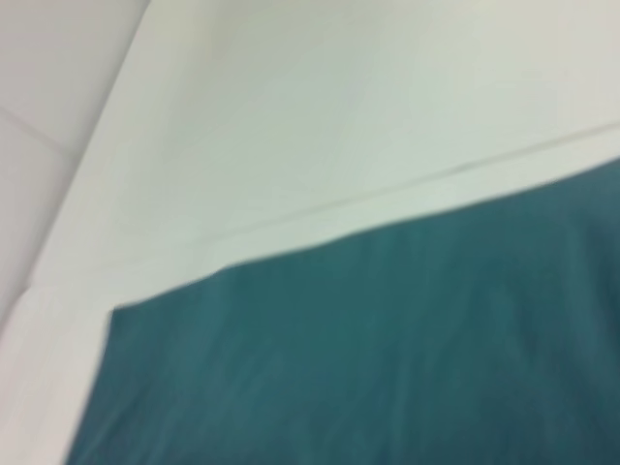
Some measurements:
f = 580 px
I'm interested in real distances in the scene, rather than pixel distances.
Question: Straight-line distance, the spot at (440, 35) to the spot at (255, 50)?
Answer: 12.0 inches

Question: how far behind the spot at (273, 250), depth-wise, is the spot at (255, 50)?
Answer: 8.8 inches

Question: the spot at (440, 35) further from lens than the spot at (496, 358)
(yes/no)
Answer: yes

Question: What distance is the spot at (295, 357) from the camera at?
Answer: 17.3 inches

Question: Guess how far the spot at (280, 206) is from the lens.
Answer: 21.6 inches

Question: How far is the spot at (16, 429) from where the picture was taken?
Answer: 26.6 inches

